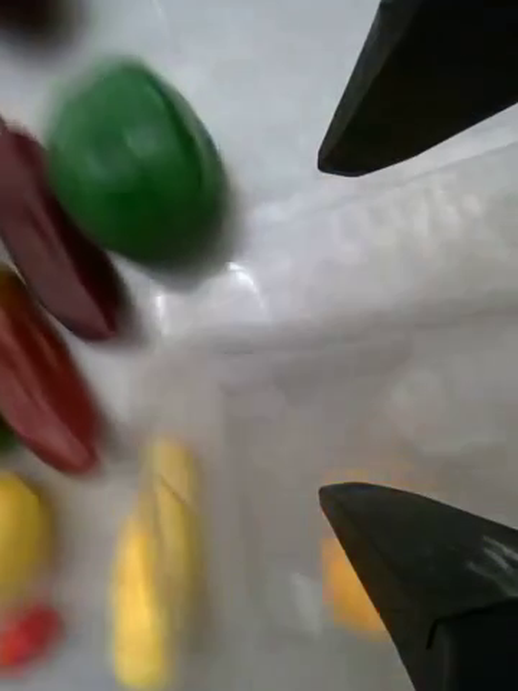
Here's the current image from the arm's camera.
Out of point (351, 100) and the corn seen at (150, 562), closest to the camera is point (351, 100).
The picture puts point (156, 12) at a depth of 27.0cm.
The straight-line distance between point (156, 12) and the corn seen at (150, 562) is 29.8cm.
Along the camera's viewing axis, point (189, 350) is 26.2cm out.
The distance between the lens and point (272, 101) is 26.3cm.
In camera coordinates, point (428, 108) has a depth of 8.6cm.
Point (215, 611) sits 25.6cm from the camera.
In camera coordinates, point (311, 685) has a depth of 24.9cm.
